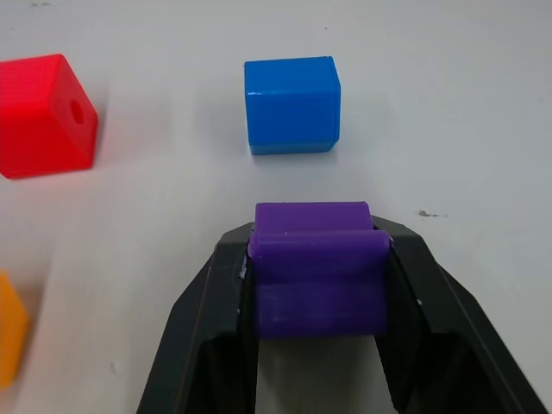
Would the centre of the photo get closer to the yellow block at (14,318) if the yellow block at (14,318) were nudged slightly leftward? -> no
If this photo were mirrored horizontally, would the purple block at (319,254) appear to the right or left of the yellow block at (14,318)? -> left
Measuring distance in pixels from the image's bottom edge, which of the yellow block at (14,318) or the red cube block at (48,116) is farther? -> the red cube block
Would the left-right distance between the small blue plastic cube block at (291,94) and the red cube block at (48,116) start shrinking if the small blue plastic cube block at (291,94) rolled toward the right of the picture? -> no
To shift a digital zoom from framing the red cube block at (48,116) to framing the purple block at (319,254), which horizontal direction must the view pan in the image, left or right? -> right
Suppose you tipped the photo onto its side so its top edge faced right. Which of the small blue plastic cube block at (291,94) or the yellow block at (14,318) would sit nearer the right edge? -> the small blue plastic cube block
